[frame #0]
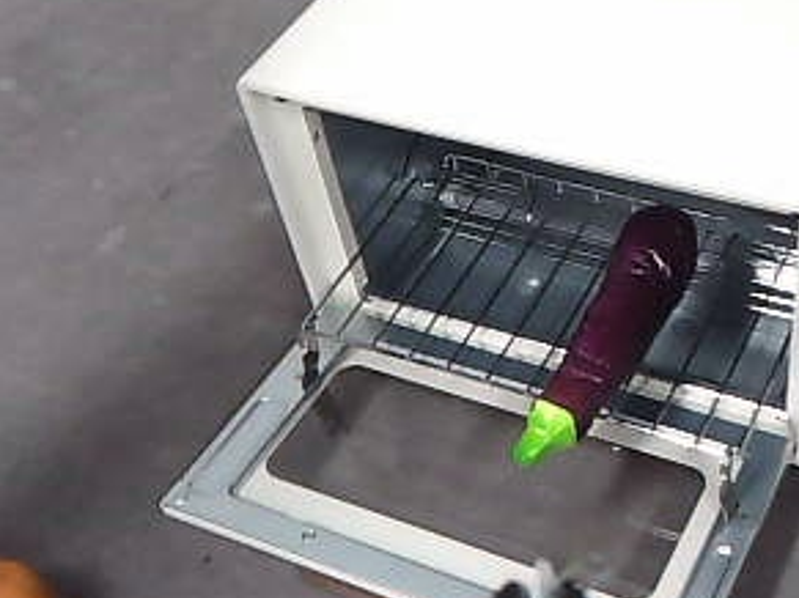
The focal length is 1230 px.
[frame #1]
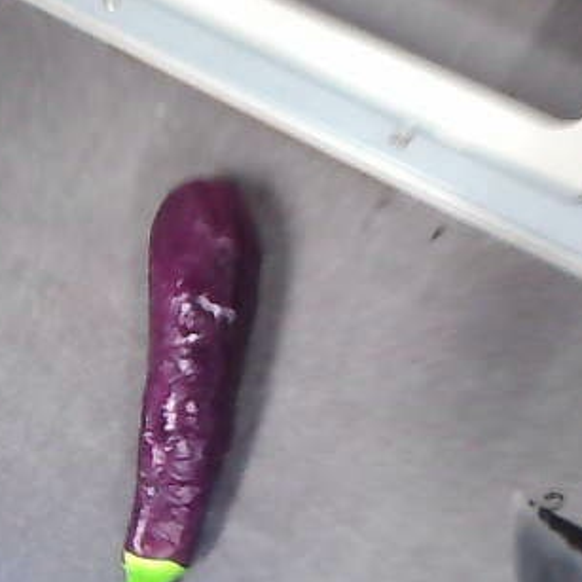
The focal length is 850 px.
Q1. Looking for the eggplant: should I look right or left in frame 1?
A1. Left.

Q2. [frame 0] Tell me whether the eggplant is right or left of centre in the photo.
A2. Right.

